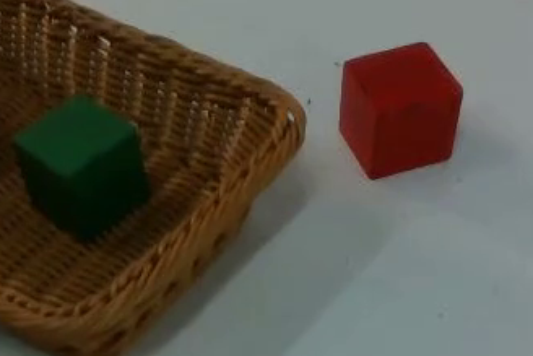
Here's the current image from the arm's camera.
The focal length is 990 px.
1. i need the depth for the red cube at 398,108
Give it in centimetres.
approx. 52.3 centimetres
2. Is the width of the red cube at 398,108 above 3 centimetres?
yes
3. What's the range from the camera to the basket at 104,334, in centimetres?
approx. 46.1 centimetres
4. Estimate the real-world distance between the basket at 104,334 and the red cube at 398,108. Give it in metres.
approx. 0.202 metres
